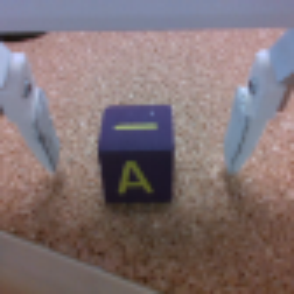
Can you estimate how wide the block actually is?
3cm
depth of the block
16cm
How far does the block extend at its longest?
4cm
